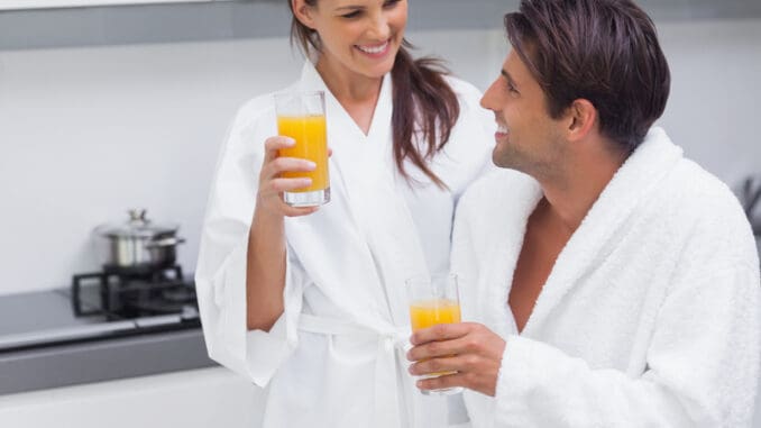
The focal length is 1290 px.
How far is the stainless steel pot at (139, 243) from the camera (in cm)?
312.1
